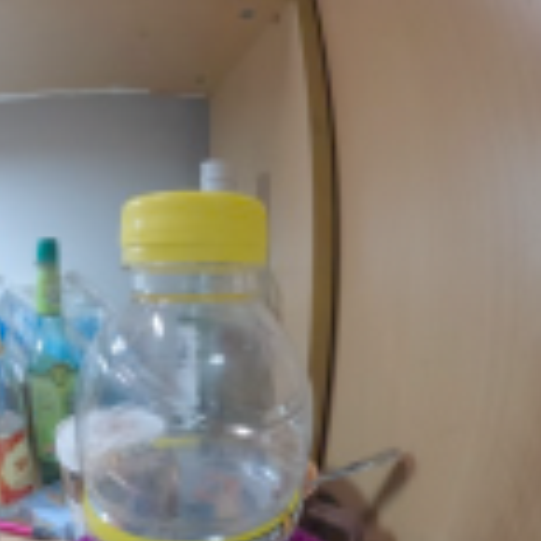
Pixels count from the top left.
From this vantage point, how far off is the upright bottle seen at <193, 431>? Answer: 7.3cm
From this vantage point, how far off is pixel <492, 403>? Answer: 17.6cm
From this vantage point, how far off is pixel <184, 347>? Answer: 7.8cm
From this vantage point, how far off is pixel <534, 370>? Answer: 15.4cm
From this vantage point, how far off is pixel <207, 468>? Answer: 7.2cm
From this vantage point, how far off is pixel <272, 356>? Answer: 8.6cm
